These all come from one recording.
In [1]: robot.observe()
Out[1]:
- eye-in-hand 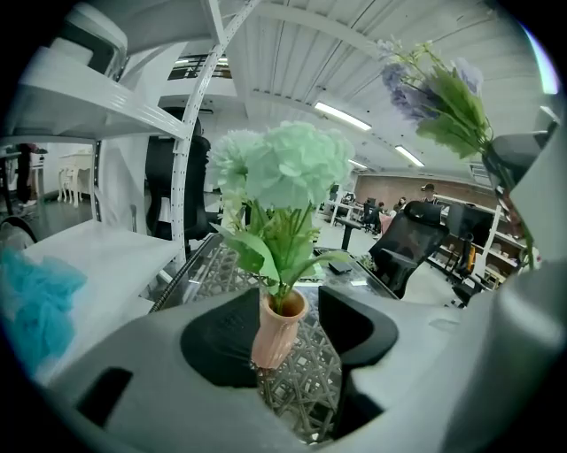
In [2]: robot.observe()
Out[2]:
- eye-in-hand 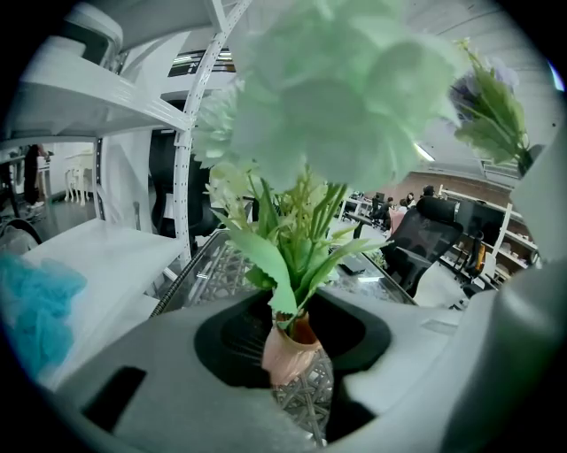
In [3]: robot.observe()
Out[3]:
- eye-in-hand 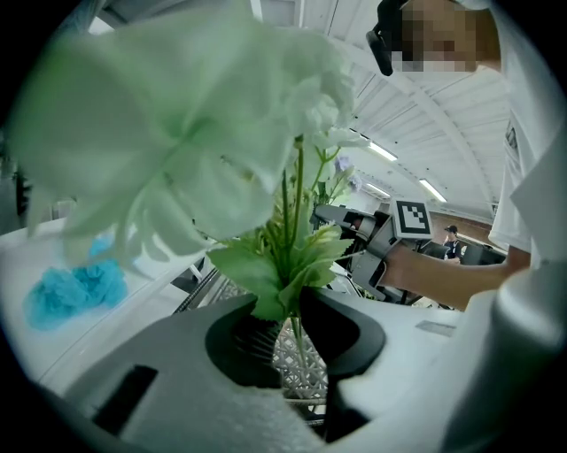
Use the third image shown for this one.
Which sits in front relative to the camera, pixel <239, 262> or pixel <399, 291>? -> pixel <239, 262>
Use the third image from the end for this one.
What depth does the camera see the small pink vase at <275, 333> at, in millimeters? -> 119 mm
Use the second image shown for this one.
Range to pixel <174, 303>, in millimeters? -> 188 mm
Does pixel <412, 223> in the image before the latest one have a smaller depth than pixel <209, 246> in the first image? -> no
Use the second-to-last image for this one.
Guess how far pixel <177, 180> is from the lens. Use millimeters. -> 362 mm
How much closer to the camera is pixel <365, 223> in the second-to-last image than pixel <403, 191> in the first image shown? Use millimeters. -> 2444 mm
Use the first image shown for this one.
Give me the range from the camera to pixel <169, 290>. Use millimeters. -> 213 mm
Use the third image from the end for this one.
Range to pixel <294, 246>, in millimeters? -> 120 mm
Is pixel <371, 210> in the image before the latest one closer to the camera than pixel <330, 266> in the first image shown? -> no
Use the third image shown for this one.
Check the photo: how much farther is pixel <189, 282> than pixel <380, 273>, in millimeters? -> 664 mm
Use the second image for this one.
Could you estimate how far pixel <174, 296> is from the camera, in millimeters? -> 200 mm
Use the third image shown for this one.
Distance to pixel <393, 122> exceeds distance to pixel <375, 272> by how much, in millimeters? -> 1463 mm
